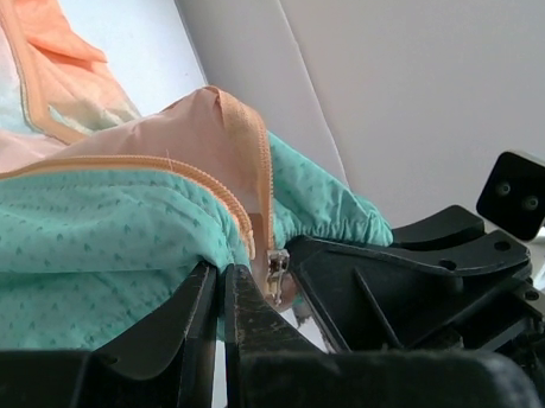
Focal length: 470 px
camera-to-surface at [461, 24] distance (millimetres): 646
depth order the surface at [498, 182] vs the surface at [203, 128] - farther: surface at [498, 182]
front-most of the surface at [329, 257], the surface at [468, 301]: surface at [329, 257]
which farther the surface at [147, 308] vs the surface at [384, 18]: surface at [384, 18]
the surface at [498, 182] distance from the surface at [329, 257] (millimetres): 135
